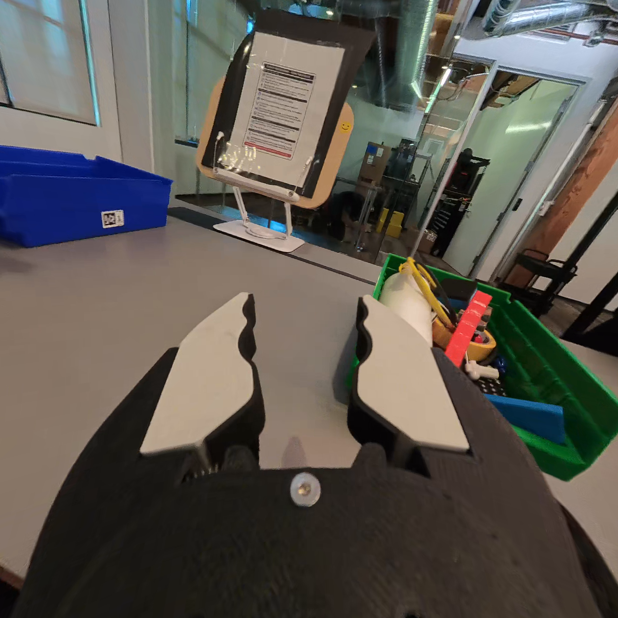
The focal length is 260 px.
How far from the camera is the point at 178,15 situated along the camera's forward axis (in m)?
3.19

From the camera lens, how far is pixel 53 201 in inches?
15.17

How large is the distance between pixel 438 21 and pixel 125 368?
5.54 m

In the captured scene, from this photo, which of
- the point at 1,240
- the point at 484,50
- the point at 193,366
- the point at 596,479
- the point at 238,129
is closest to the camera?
the point at 193,366

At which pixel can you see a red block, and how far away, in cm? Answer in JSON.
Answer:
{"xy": [468, 327], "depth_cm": 33.1}

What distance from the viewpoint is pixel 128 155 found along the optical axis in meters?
3.03

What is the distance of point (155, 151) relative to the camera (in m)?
3.16

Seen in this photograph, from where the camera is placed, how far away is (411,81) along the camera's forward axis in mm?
4909

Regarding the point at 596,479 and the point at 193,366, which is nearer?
the point at 193,366

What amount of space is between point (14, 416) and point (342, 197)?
12.975 ft

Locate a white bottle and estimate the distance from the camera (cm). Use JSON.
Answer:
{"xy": [406, 301], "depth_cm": 32.7}

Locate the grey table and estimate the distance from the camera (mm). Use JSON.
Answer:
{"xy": [134, 317], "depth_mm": 309}

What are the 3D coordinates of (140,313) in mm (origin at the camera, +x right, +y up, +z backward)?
(-207, -6, -319)

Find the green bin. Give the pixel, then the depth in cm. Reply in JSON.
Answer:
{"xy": [548, 378], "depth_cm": 27.9}

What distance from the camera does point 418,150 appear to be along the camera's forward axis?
12.189 feet

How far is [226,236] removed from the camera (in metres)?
0.66

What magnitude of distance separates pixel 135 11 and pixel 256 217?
2.32 m

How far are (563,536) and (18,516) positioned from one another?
0.24 meters

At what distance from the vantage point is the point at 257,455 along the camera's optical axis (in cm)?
20.3

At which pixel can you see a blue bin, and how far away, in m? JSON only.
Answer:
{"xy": [77, 200], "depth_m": 0.412}

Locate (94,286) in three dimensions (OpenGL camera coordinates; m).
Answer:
(-0.282, 0.029, -0.341)

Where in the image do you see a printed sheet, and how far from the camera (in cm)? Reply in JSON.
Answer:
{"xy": [277, 134], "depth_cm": 58.5}

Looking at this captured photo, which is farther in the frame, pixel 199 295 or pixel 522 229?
pixel 522 229
